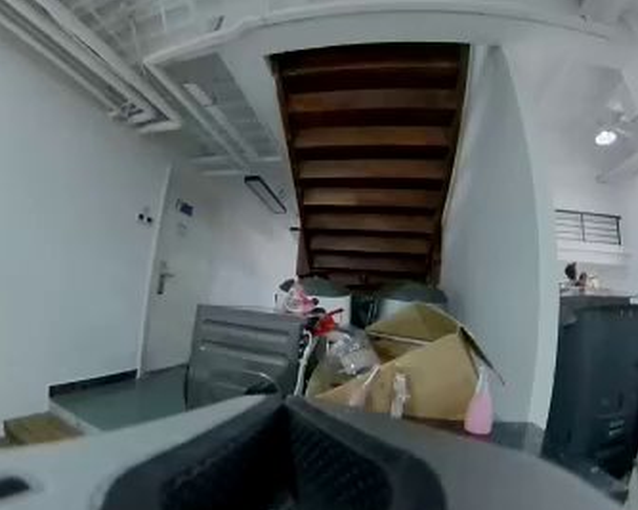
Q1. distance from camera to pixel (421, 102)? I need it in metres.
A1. That's 1.8 m.

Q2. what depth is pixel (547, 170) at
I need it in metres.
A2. Looks like 1.1 m.

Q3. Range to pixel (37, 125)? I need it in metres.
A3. Close to 1.2 m.

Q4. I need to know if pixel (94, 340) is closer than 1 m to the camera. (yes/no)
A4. no

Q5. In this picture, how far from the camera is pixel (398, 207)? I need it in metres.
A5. That's 2.4 m.

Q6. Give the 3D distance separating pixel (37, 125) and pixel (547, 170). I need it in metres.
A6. The distance is about 2.9 m.

